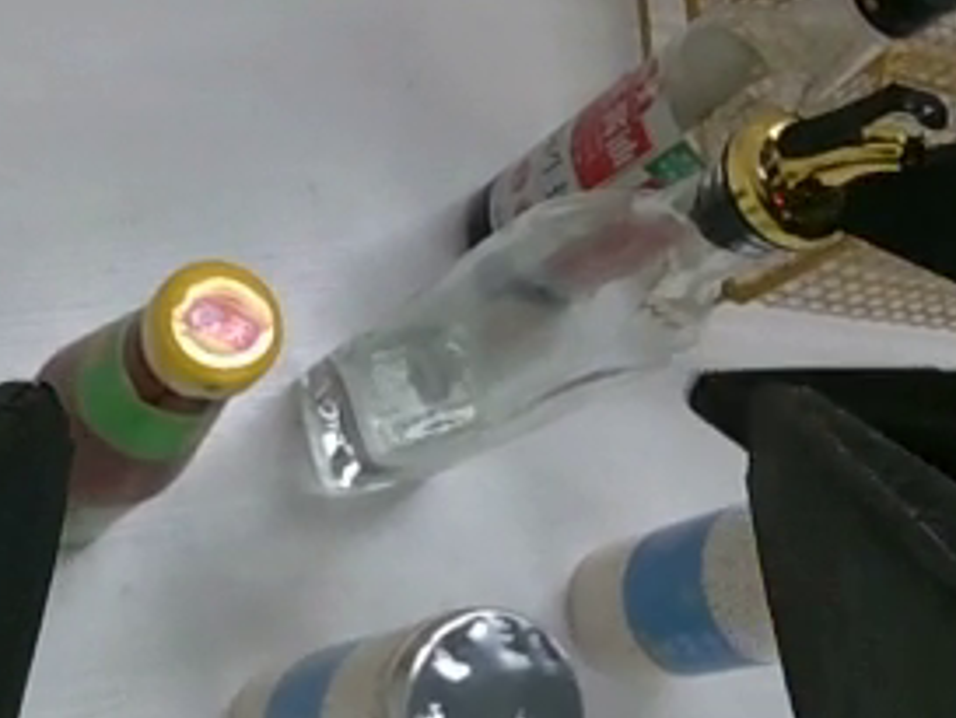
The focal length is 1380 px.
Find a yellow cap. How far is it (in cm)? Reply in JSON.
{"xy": [211, 320], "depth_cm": 33.1}
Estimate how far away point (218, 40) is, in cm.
58.2
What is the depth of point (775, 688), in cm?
60.3
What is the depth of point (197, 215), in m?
0.549
